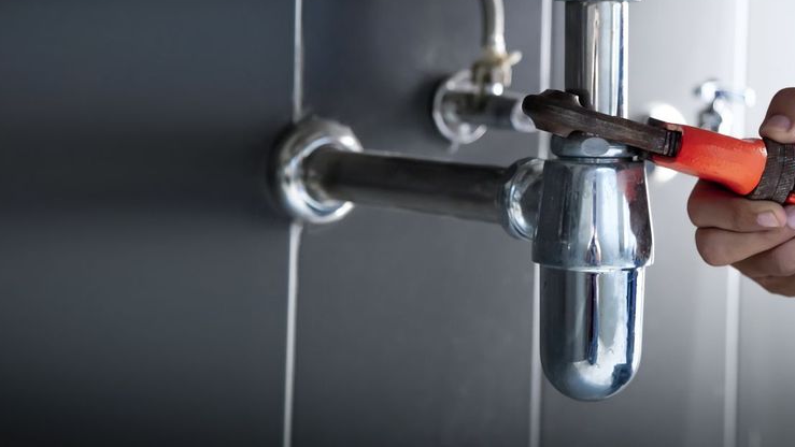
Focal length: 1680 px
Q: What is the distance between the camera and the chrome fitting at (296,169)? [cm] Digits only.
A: 102.6
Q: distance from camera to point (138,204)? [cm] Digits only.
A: 95.4
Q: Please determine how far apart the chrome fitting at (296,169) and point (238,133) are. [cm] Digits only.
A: 4.3
